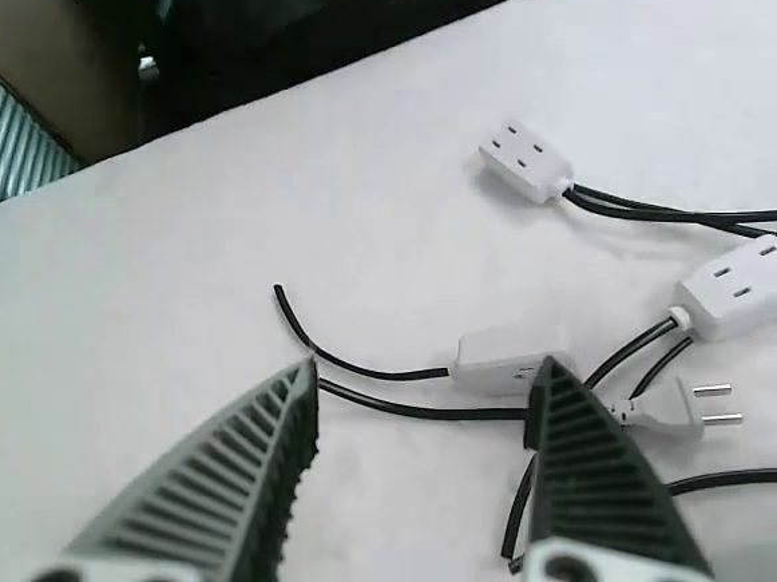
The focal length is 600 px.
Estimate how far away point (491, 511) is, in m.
0.248
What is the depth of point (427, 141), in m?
0.395
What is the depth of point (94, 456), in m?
0.322
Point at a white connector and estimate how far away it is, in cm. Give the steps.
Position in the image: (516, 153)
Edge pixels: (492, 136), (563, 190)
Span in pixels = sqrt((563 - 492)**2 + (190 - 136)**2) = 89 px
True span ~ 5.1 cm
Depth = focal length * true span / span in pixels = 600 * 5.1 / 89 = 34.4 cm
